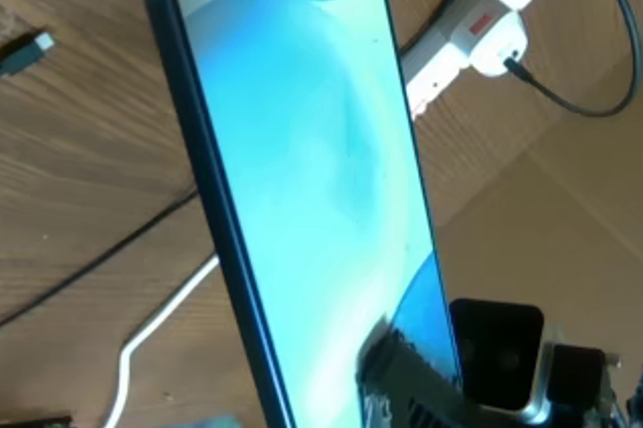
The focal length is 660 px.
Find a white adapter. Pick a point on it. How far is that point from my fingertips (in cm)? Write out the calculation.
Where the fingertips would meet: pixel (285, 387), depth ≈ 9.5 cm
White adapter: pixel (476, 35), depth ≈ 49.5 cm
Forward = object depth - fingertip depth = 49.5 - 9.5 = 40.0 cm
Right of the fingertips ≈ 14.0 cm
Down from the fingertips ≈ -12.4 cm
Straight-line distance = √(forward² + right² + down²) = √(40.0² + 14.0² + (-12.4)²) = 44.2 cm
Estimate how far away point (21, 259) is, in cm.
43.8
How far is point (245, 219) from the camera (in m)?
0.133
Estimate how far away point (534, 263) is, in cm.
88.6
